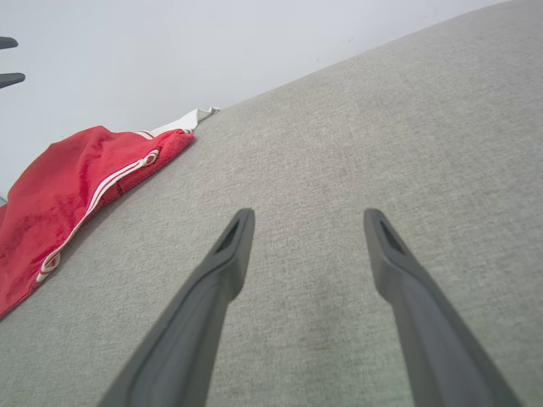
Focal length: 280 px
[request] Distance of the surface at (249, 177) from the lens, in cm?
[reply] 24.7 cm
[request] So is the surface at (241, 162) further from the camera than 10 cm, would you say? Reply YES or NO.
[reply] YES
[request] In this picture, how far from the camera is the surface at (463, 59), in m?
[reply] 0.238 m
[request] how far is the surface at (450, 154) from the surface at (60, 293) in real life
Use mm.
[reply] 330 mm
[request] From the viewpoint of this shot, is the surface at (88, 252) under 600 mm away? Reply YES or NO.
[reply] YES
